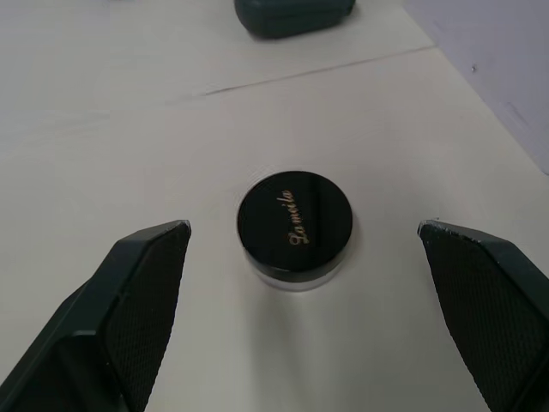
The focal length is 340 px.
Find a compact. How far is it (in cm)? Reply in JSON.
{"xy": [294, 215], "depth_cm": 16.0}
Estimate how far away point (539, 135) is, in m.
0.189
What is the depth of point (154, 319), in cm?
7.2
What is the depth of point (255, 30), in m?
0.271
